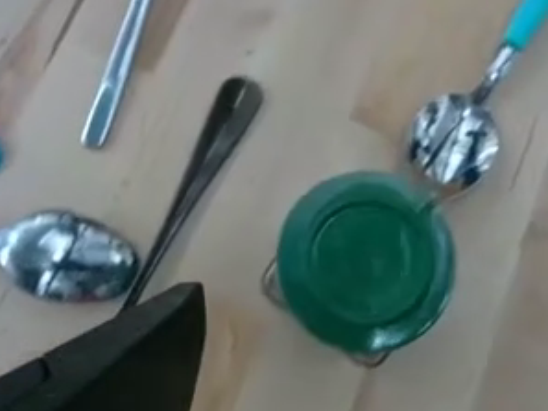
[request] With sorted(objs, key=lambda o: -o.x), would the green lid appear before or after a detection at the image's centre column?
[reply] before
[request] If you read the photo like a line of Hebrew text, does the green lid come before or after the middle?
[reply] before
